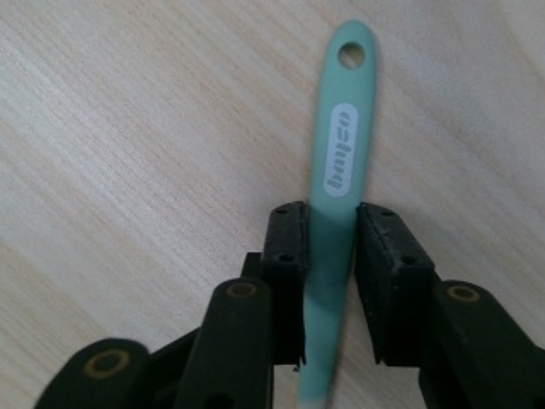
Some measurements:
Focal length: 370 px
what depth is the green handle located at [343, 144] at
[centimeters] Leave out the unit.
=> 10.2
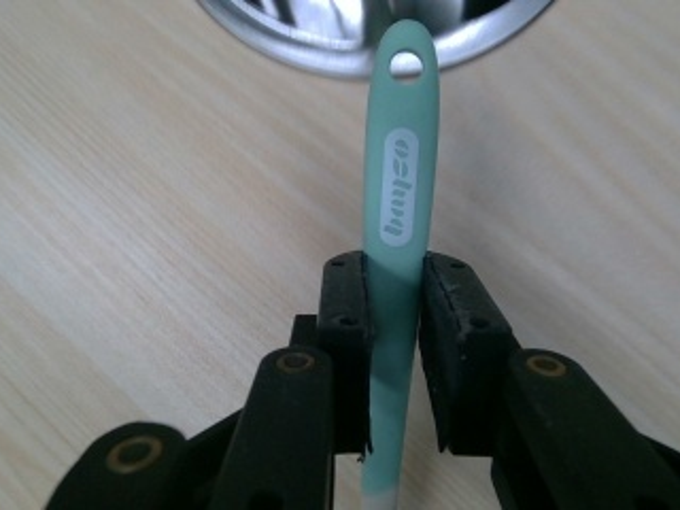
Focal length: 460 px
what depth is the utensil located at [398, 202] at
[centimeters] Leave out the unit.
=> 9.0
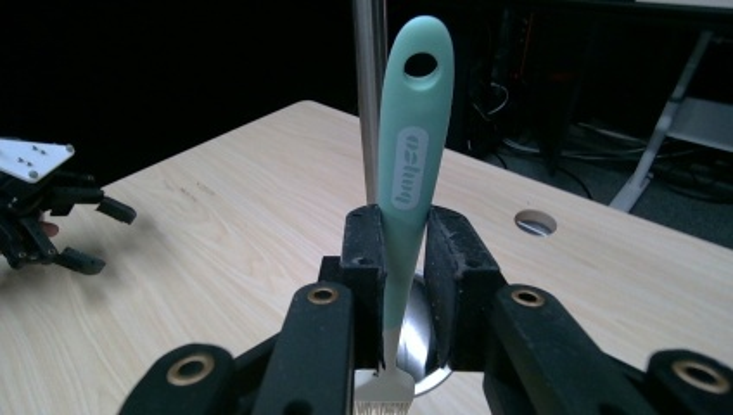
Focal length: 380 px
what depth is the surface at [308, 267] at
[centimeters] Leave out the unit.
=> 42.5
